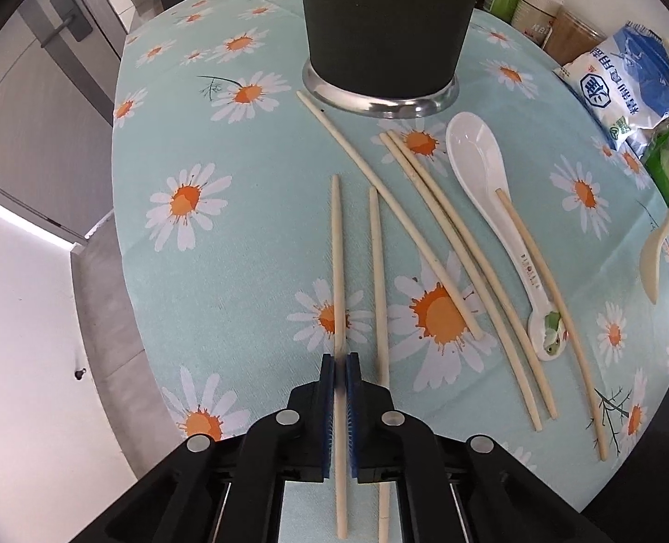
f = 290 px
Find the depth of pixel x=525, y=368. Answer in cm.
about 11.8 cm
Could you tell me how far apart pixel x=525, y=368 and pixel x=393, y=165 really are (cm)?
about 13.2 cm
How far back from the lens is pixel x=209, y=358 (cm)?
about 12.9 cm
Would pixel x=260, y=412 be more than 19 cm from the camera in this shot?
no
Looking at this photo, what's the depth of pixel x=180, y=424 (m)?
about 0.120 m
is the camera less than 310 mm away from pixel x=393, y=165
yes
